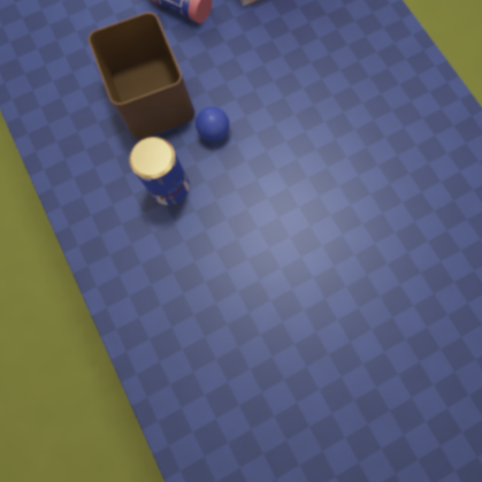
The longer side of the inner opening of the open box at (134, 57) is 13.9 centimeters.
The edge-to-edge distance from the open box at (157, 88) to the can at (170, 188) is 7.0 centimeters.
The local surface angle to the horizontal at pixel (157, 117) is 90 deg.
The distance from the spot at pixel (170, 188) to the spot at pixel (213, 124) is 13.0 centimeters.
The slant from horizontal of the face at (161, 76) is 0 deg.
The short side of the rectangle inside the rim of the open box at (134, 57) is 11.0 centimeters.
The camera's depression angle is 73 deg.
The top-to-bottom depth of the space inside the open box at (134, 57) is 11.1 centimeters.
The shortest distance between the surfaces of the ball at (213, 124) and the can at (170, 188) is 6.3 centimeters.
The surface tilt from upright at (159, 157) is 90 deg.
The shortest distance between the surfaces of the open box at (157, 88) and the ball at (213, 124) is 1.9 centimeters.
